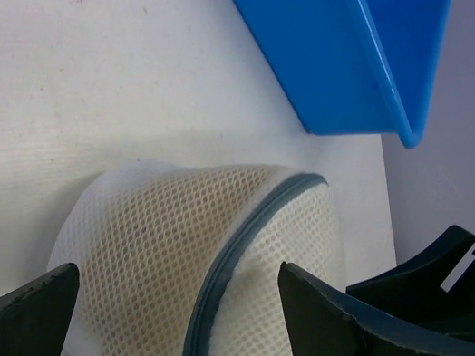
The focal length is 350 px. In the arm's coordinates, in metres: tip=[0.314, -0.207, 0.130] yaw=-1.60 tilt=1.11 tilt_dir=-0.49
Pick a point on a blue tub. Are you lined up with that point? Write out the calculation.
Blue tub: at (351, 52)
Where the gripper would land, going straight down: (172, 266)
Offset right in the image ≈ 0.229 m
Offset up in the image ≈ 0.192 m
Image right, in the arm's axes = (cos(yaw), sin(yaw)) = (cos(-1.60), sin(-1.60)) = (-0.029, -1.000)
Image up, in the arm's axes = (-sin(yaw), cos(yaw)) = (1.000, -0.029)
Move = offset right * image right + offset up * image up = 0.229 * (-0.029, -1.000) + 0.192 * (1.000, -0.029) = (0.185, -0.235) m
New position = tip + move = (0.314, -0.207) + (0.185, -0.235) = (0.499, -0.442) m
Distance to move = sqrt(0.185^2 + (-0.235)^2) = 0.299 m
Lined up (within 0.02 m)? 0.299 >= 0.02, so no
